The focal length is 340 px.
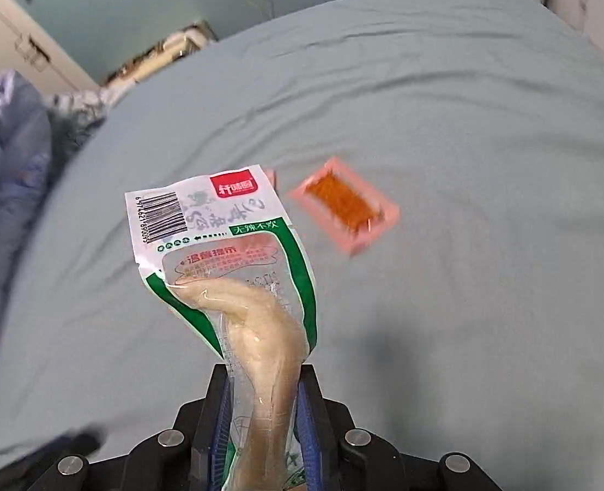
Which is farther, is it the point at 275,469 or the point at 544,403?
the point at 544,403

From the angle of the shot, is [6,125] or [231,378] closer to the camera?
[231,378]

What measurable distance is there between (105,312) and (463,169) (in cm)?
44.7

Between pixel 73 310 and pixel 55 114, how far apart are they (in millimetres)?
740

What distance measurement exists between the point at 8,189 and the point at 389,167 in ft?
2.85

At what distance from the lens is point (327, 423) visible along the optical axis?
80 mm

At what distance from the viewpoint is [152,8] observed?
4.370 ft

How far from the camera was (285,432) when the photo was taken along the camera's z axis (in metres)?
0.10

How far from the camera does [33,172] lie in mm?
692

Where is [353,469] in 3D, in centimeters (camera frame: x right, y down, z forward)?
(1.3, 5.0, 6.5)

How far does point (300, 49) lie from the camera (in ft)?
1.83

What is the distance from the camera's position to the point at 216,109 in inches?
21.19

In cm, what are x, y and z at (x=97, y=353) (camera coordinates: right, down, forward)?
(-24.8, 12.7, 34.8)

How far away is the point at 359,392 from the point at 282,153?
289 mm

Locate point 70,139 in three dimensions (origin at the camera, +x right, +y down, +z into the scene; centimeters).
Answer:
(-66.2, -33.8, 80.4)

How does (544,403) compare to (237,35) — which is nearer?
(544,403)

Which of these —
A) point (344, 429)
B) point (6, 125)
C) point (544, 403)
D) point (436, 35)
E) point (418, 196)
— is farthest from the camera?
point (6, 125)

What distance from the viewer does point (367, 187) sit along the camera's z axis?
13.19 inches

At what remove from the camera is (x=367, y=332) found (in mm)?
259

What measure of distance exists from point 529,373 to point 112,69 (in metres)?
2.17

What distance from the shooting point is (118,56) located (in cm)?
152.0

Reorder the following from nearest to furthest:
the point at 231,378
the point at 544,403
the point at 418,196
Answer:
the point at 231,378 → the point at 544,403 → the point at 418,196
